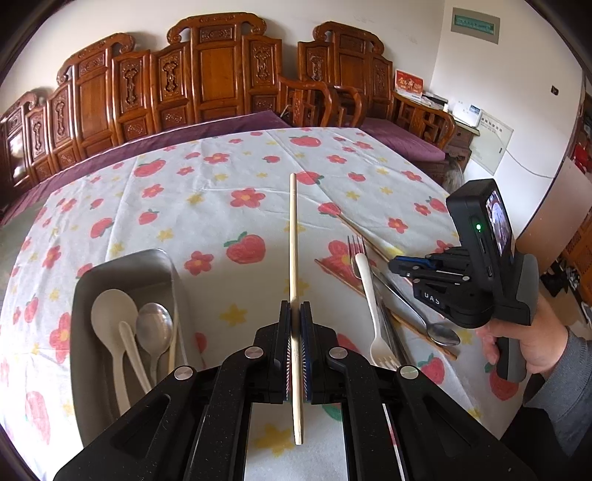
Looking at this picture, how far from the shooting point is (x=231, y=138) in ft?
1.692

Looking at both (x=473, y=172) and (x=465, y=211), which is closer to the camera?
(x=465, y=211)

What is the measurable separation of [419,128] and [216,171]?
4.262ft

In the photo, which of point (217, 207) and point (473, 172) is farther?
point (473, 172)

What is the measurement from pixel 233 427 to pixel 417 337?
0.753ft

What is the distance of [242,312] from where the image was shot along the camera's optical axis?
0.217 m

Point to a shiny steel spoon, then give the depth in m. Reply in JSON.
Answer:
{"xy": [154, 326], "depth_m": 0.176}

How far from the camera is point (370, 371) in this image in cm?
6.2

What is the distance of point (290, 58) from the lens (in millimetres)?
940

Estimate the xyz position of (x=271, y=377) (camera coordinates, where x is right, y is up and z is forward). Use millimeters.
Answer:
(-8, -41, 66)

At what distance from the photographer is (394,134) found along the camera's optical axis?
961 millimetres

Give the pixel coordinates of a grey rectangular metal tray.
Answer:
(80, 296)

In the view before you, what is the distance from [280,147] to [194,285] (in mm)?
382

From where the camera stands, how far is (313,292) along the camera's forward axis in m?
0.241

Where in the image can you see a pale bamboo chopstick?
(294, 259)

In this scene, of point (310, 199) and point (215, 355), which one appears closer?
point (215, 355)

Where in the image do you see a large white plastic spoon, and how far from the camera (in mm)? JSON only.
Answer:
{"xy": [111, 315], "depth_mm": 164}

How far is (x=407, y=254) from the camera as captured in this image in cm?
29.2

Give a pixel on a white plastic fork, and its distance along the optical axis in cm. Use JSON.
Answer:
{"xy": [370, 296], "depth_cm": 23.0}

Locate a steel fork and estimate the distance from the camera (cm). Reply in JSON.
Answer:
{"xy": [357, 248], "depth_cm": 28.9}

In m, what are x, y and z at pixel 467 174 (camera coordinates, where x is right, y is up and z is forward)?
(1.367, 0.620, 1.356)

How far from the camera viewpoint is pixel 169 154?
45.0 cm

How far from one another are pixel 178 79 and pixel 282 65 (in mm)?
569
